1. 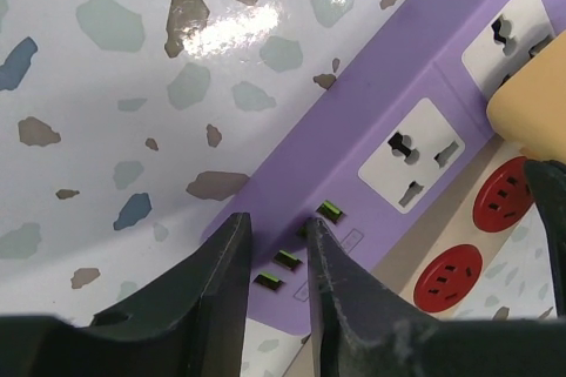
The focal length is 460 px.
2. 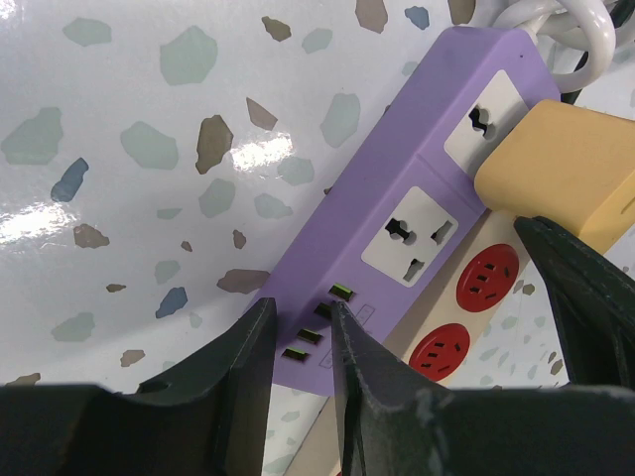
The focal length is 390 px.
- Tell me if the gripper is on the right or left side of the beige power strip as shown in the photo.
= left
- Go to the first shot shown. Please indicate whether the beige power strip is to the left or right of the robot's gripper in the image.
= right
